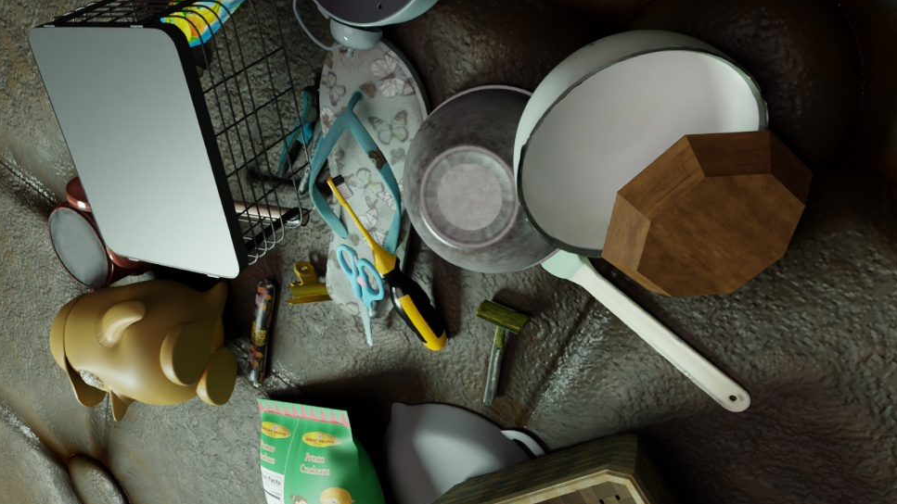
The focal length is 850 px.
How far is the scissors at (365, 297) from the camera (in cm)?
76.9
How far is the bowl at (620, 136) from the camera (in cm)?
54.3
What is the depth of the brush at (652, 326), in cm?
65.1
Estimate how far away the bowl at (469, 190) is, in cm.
62.7
